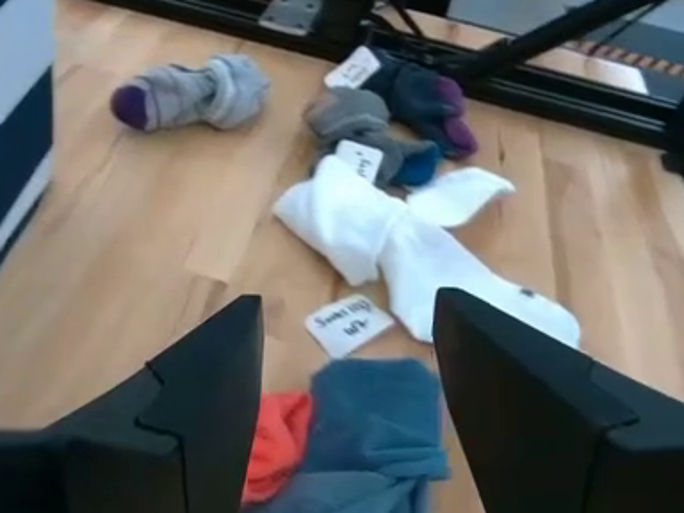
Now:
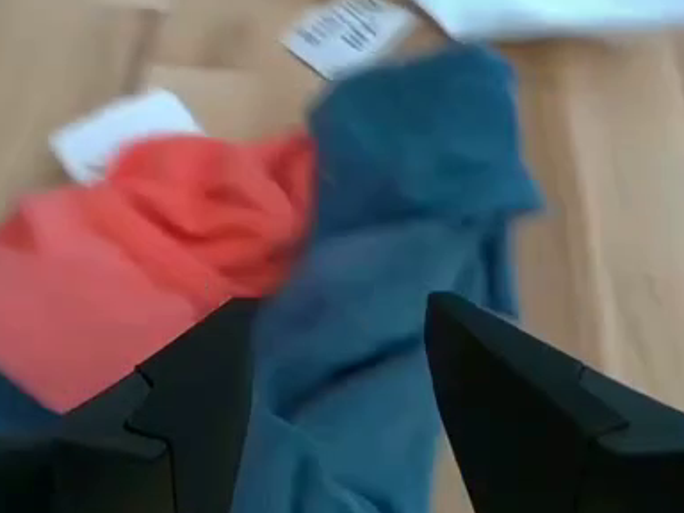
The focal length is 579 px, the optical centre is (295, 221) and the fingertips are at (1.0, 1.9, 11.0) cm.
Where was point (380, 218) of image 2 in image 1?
[346, 466]
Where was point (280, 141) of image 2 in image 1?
[292, 394]
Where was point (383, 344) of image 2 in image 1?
out of view
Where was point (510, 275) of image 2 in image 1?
out of view
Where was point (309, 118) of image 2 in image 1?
[311, 380]
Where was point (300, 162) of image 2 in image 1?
[302, 412]
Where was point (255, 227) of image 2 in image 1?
[269, 454]
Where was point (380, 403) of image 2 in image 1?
out of view
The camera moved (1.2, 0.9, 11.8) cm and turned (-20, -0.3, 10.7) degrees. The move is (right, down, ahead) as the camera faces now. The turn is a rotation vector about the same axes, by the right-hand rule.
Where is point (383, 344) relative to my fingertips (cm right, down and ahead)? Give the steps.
In image 1: out of view, so can't triangulate
Depth by eye ~ 15.2 cm
Right of the camera = (x - centre x) * depth / focal length = (383 - 295) * 15.2 / 579 = 2.3 cm
Down from the camera = (y - centre y) * depth / focal length = (344 - 221) * 15.2 / 579 = 3.2 cm
From the fingertips = (right, down, depth) - fingertips = (2.3, 3.2, 15.2) - (1.0, 1.9, 11.0) = (1.3, 1.3, 4.2) cm
Between the fingers? no
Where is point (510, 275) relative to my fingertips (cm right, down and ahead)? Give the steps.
In image 1: out of view, so can't triangulate
Depth by eye ~ 16.8 cm
Right of the camera = (x - centre x) * depth / focal length = (510 - 295) * 16.8 / 579 = 6.2 cm
Down from the camera = (y - centre y) * depth / focal length = (275 - 221) * 16.8 / 579 = 1.6 cm
From the fingertips = (right, down, depth) - fingertips = (6.2, 1.6, 16.8) - (1.0, 1.9, 11.0) = (5.2, -0.3, 5.8) cm
Between the fingers? no
